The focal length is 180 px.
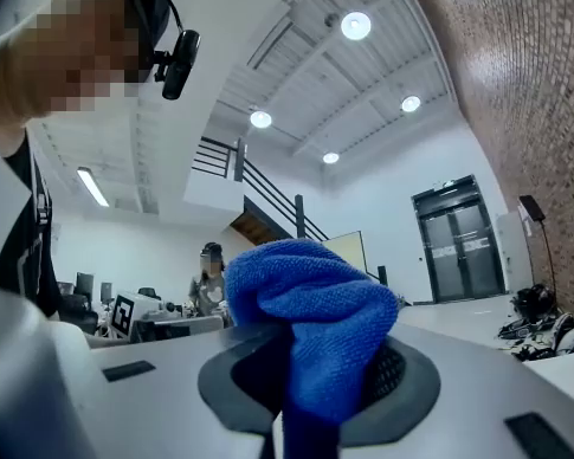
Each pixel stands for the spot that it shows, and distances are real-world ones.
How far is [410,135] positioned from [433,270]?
417.4 cm

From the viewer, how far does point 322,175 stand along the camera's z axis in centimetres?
693.7

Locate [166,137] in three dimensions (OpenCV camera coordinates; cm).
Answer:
(-124.5, -89.5, 158.4)

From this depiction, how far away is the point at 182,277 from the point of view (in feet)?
12.291

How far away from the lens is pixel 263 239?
14.898ft

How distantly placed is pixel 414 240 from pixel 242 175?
4692mm

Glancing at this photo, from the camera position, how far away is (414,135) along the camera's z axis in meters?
4.204

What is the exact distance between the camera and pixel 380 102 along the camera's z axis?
4.124m

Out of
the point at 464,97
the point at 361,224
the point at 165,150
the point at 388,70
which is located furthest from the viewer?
the point at 361,224

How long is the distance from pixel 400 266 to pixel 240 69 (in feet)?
22.288

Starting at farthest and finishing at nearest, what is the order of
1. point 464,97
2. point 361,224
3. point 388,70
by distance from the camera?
1. point 361,224
2. point 388,70
3. point 464,97

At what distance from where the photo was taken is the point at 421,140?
403.5cm

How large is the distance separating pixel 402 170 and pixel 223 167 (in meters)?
4.924

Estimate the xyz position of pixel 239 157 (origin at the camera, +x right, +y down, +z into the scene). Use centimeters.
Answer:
(-104.5, -151.6, 373.1)

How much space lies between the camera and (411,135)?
4.295 meters

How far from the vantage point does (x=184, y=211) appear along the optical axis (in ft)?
10.541

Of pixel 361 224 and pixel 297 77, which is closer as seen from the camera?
pixel 297 77

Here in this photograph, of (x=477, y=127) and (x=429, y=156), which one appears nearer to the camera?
(x=477, y=127)

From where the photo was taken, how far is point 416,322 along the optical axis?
2.688m

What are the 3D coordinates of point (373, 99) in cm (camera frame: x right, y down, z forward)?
(234.2, -381.5, 410.2)

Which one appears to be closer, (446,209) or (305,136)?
(446,209)

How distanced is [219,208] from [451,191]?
5.547m

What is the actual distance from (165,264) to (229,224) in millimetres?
1664
